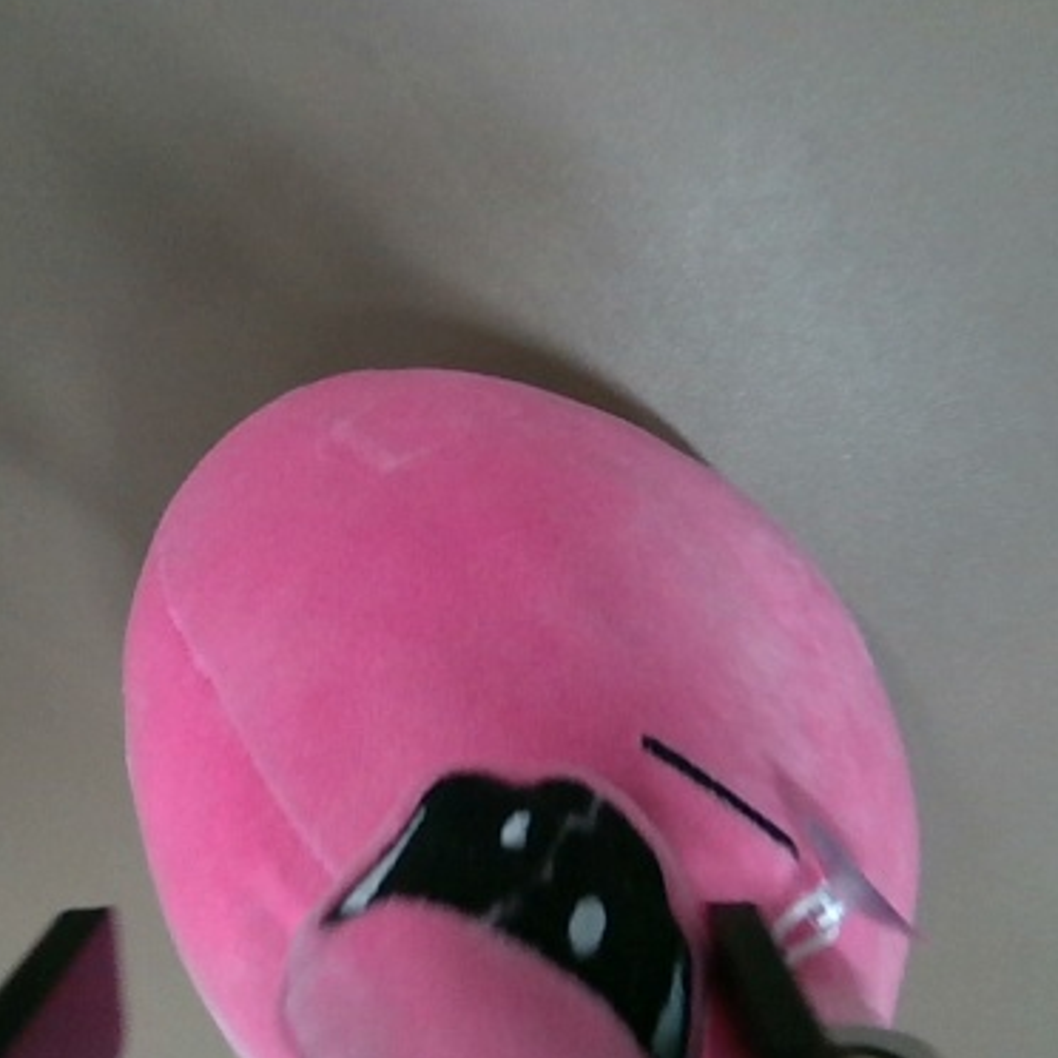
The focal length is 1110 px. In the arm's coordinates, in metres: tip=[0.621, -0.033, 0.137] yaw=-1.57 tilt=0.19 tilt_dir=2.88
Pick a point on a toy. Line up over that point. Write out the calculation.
Toy: at (493, 698)
Where the gripper would land: (464, 599)
Offset right in the picture ~ 0.012 m
Offset up in the picture ~ 0.035 m (as if seen from straight overhead; perspective puts the point's pixel below the landing spot)
Picture right, in the arm's axes = (cos(yaw), sin(yaw)) = (cos(-1.57), sin(-1.57)) = (0.001, -1.000)
Picture up, in the arm's axes = (-sin(yaw), cos(yaw)) = (1.000, 0.001)
Move = offset right * picture right + offset up * picture up = 0.012 * (0.001, -1.000) + 0.035 * (1.000, 0.001) = (0.035, -0.012) m
New position = tip + move = (0.621, -0.033) + (0.035, -0.012) = (0.656, -0.045) m
Distance to move = sqrt(0.035**2 + (-0.012)**2) = 0.037 m
Lined up before the move (within 0.02 m)? 0.037 >= 0.02, so no
